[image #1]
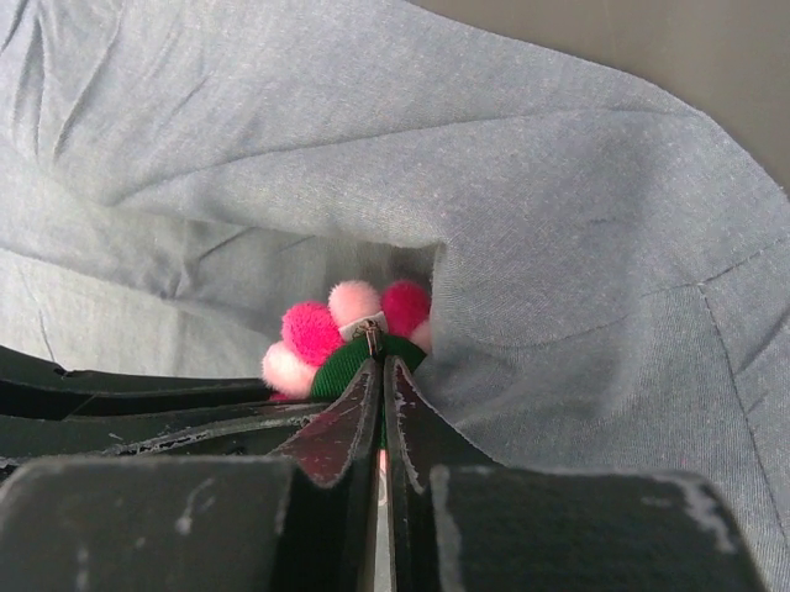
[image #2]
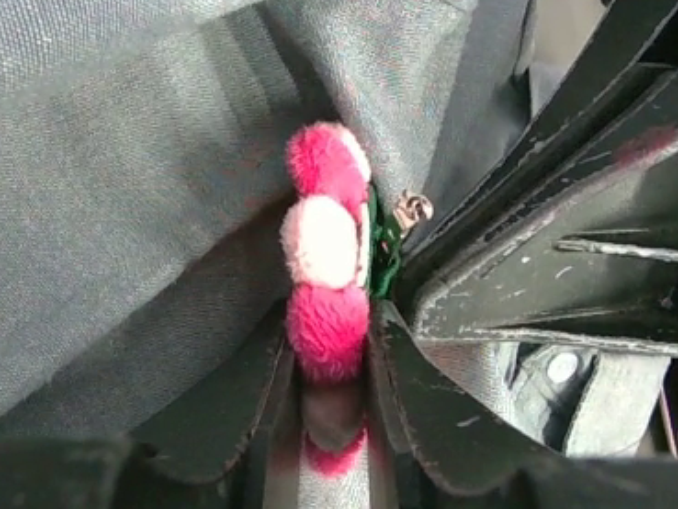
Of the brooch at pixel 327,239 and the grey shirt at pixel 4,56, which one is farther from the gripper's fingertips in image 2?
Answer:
grey shirt
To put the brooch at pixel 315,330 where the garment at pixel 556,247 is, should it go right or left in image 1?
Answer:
right
